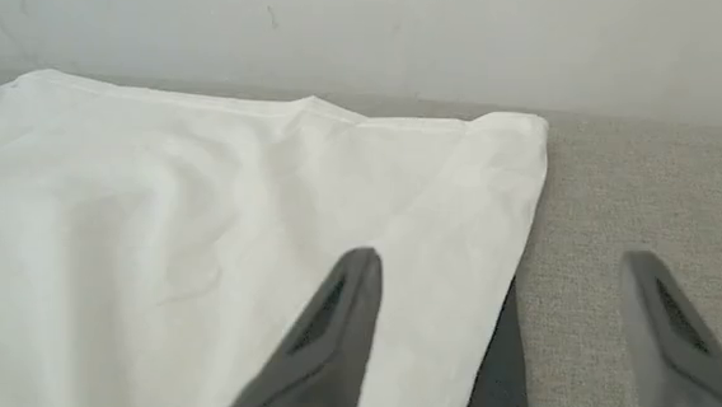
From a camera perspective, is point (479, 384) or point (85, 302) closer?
point (479, 384)

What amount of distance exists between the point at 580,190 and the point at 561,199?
0.047ft

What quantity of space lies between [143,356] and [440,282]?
0.382 ft

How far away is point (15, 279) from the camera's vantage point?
298 mm

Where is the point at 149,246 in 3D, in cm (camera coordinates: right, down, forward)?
(-9.2, 1.9, 30.6)

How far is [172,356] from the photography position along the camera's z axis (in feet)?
0.845

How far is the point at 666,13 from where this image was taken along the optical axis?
45.9 cm

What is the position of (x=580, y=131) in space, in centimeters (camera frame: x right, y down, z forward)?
(13.6, -4.5, 37.8)

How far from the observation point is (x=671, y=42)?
0.473 m

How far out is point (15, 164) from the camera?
0.373 m

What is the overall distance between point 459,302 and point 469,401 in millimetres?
47

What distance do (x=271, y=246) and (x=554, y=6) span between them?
321 millimetres

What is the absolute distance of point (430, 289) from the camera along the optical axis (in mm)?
267

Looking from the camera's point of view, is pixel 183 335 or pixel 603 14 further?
pixel 603 14

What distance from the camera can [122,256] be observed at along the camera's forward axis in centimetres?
30.4

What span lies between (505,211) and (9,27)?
551mm

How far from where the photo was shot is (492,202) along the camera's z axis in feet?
1.010

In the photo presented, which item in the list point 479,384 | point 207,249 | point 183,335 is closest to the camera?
point 479,384

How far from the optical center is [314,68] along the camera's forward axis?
588mm

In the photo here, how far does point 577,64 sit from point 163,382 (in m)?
0.407

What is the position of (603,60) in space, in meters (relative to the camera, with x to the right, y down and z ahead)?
(0.202, -0.122, 0.501)

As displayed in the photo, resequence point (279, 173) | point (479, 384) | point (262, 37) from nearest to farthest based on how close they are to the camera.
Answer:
1. point (479, 384)
2. point (279, 173)
3. point (262, 37)

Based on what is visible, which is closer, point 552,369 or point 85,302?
point 552,369
